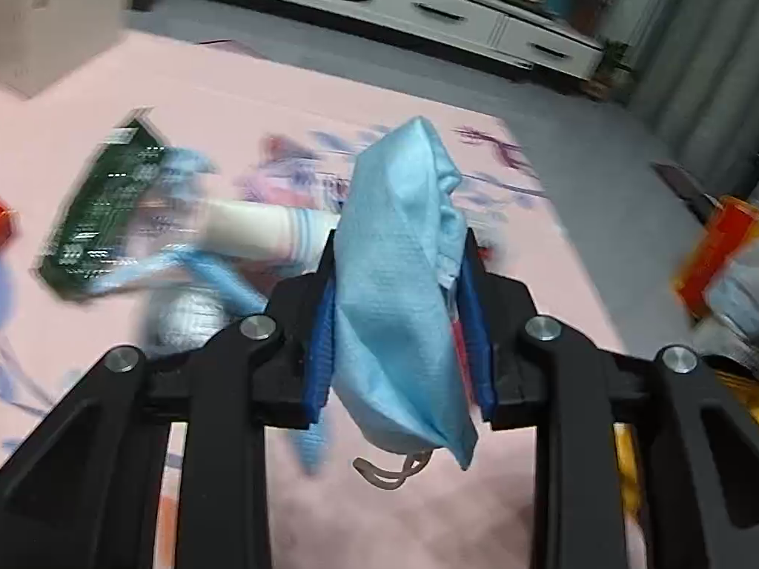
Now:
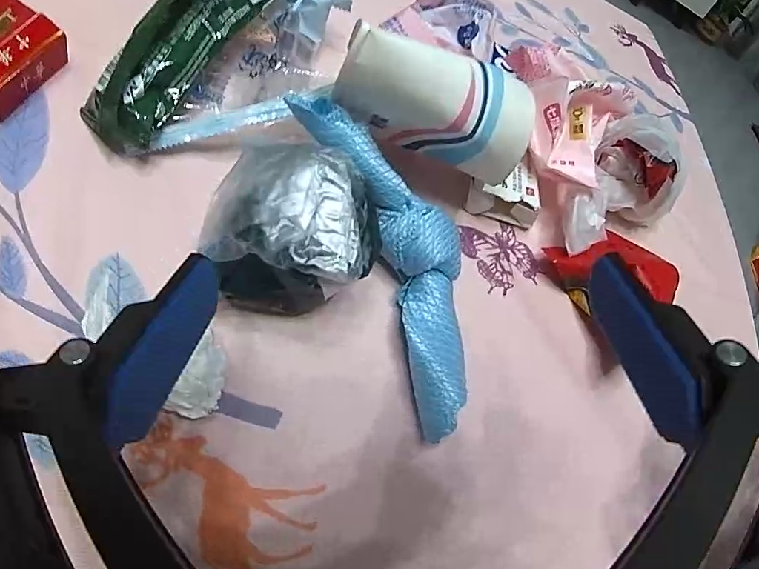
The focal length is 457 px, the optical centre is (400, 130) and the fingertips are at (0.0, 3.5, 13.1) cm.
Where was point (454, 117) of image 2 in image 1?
[282, 252]
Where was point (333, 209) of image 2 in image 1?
[208, 321]
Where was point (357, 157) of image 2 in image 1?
[224, 286]
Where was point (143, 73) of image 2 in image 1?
[73, 242]
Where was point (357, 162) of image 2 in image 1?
[225, 289]
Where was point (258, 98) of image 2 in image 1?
[158, 250]
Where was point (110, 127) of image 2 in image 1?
[57, 280]
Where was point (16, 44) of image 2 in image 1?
out of view
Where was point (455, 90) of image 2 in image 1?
[279, 236]
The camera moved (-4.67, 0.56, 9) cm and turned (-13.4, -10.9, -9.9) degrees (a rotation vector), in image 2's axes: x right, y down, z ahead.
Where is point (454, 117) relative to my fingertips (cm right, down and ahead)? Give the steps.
In image 1: (282, 252)
Lens distortion: too large to triangulate
Depth by eye ≈ 18.4 cm
Right of the camera = (x - centre x) × depth / focal length = (454 - 400) × 18.4 / 457 = 2.2 cm
Down from the camera = (y - centre y) × depth / focal length = (117 - 130) × 18.4 / 457 = -0.5 cm
Offset = (right, down, depth) - fingertips = (2.2, -0.5, 18.4) - (0.0, 3.5, 13.1) = (2.2, -4.0, 5.3) cm
Between the fingers? no
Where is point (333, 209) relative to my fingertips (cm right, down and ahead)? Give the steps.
In image 1: (208, 321)
Lens distortion: too large to triangulate
Depth by eye ≈ 15.3 cm
Right of the camera = (x - centre x) × depth / focal length = (333 - 400) × 15.3 / 457 = -2.2 cm
Down from the camera = (y - centre y) × depth / focal length = (209 - 130) × 15.3 / 457 = 2.6 cm
Offset = (right, down, depth) - fingertips = (-2.2, 2.6, 15.3) - (0.0, 3.5, 13.1) = (-2.2, -0.9, 2.2) cm
Between the fingers? no
